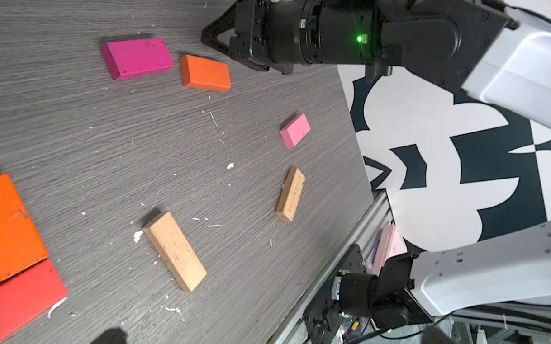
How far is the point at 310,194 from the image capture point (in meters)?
0.508

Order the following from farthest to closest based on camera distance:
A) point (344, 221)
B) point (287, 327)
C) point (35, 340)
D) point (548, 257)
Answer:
point (344, 221) → point (287, 327) → point (548, 257) → point (35, 340)

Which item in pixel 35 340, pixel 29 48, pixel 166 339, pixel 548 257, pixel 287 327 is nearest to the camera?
pixel 35 340

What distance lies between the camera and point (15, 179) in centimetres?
21.2

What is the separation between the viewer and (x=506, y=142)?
1.929ft

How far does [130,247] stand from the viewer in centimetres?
26.9

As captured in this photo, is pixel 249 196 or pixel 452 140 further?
pixel 452 140

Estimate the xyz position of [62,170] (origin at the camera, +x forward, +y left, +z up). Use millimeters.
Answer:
(236, 170, 1)

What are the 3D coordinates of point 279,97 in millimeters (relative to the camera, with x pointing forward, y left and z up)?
(480, -6, 110)

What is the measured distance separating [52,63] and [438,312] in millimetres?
498

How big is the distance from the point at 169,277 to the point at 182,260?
0.071 feet

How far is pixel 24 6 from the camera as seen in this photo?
0.763ft

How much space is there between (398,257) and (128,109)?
1.320 feet

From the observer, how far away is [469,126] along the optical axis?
61.3 cm

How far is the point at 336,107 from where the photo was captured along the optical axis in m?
0.628

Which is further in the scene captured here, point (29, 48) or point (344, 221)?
point (344, 221)

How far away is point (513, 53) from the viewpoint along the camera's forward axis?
0.727 ft

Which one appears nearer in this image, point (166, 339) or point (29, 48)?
point (29, 48)

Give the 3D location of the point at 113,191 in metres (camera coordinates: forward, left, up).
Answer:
(0.264, 0.143, -0.016)

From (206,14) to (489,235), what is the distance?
681 millimetres

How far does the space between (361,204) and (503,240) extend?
12.16 inches

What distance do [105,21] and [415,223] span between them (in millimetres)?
717

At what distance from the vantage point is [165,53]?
0.307 metres
